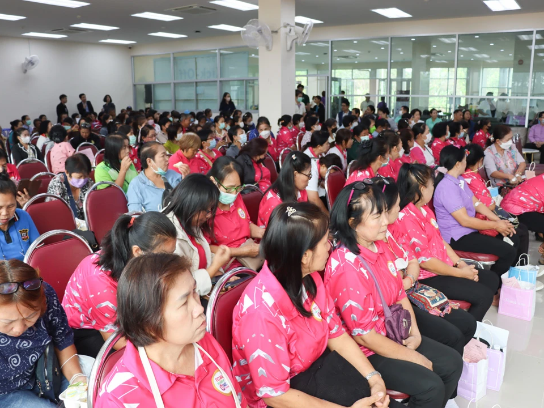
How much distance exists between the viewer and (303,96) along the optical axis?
37.1ft

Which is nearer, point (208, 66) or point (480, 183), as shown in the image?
point (480, 183)

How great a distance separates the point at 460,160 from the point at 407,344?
1.99 metres

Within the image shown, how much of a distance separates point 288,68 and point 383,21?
3939 mm

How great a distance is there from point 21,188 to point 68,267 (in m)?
1.76

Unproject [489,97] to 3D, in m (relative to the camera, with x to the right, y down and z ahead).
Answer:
(4.93, -2.42, 10.30)

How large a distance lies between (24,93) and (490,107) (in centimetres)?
1242

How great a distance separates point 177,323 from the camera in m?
1.16

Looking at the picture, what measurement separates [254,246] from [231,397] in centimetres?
143

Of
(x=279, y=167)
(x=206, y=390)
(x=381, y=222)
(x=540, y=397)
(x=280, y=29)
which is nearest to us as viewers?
(x=206, y=390)

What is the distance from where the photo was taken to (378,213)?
203 cm

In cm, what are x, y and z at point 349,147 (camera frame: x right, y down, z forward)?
(99, -72, 584)

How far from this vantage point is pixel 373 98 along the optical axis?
38.4ft

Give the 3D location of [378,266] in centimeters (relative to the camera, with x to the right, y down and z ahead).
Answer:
(49, 29, 207)

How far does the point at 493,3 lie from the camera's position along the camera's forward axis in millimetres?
8388

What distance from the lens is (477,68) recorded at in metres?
10.4

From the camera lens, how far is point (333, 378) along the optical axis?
1.63m

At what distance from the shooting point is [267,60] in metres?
7.98

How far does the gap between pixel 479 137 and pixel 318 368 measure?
7.38 meters

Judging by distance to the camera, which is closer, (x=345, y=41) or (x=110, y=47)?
(x=345, y=41)

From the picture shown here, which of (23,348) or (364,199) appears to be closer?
(23,348)

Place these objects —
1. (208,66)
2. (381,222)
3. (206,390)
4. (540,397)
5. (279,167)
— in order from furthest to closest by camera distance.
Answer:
(208,66)
(279,167)
(540,397)
(381,222)
(206,390)

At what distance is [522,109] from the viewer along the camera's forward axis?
10030 millimetres
